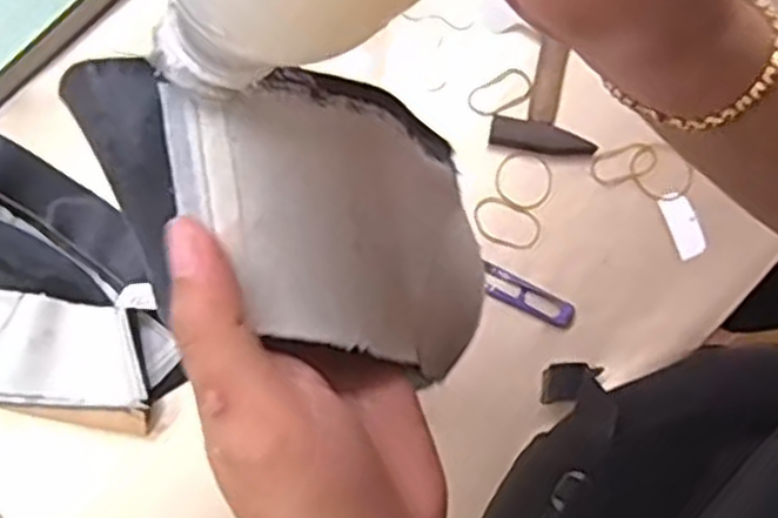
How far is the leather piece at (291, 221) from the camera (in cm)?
27.7
